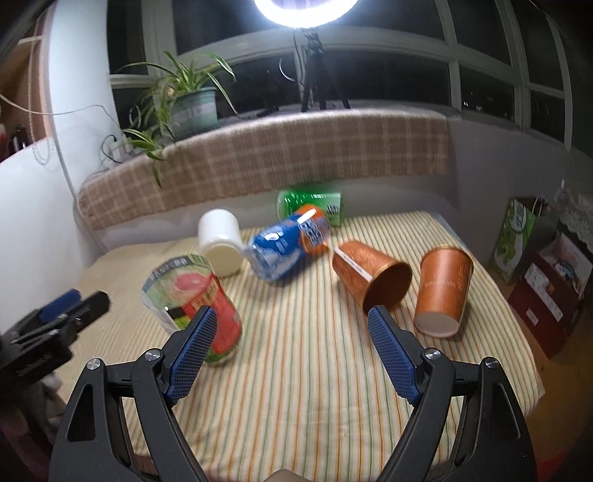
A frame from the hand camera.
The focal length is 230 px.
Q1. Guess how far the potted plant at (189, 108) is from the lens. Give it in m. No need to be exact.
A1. Roughly 0.43 meters.

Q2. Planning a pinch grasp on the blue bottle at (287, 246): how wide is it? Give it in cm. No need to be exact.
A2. Roughly 6 centimeters.

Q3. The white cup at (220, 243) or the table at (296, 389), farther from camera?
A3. The white cup.

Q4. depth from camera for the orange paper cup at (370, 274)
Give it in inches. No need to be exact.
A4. Roughly 8 inches.

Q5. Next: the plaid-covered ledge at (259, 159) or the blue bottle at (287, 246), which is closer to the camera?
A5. The blue bottle.

